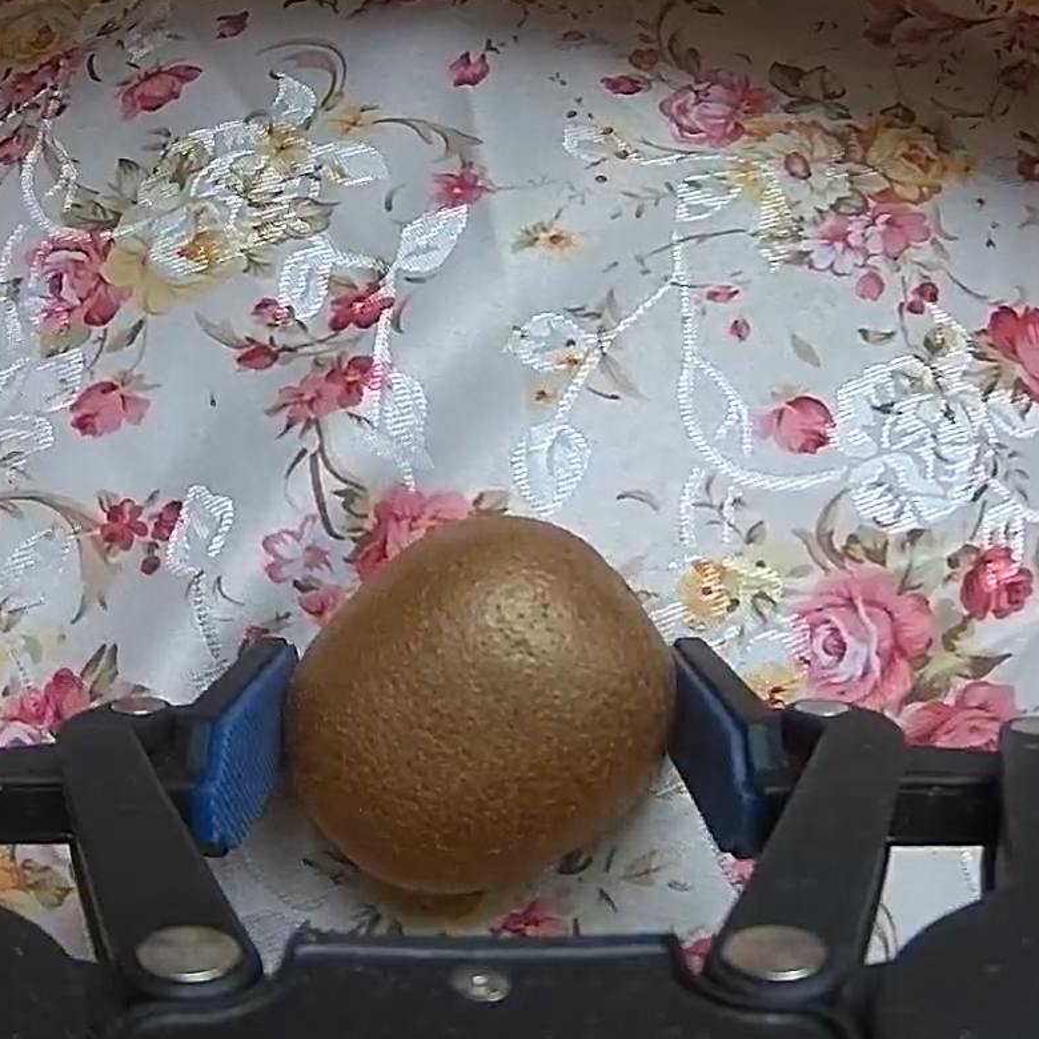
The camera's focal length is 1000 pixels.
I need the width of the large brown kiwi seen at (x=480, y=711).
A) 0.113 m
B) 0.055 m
B
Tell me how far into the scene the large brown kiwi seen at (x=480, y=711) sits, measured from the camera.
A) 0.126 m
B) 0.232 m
A
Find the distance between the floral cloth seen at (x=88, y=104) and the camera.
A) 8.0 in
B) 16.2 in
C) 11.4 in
A
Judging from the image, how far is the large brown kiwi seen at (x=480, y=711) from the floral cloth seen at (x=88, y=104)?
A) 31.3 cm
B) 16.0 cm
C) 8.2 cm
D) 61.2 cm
B
